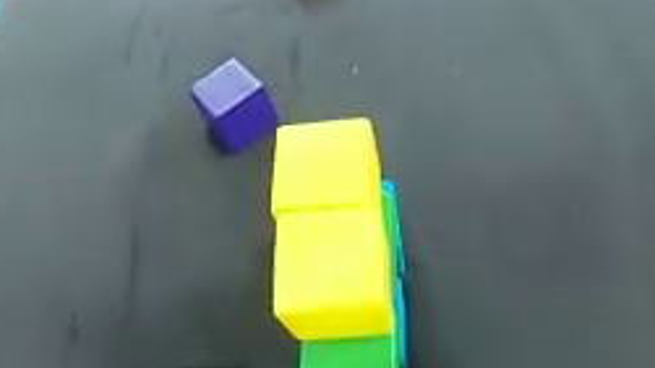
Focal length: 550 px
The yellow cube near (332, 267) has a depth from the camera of 14.7 cm.
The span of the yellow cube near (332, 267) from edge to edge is 3.1 cm.
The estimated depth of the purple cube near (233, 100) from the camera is 26.2 cm.
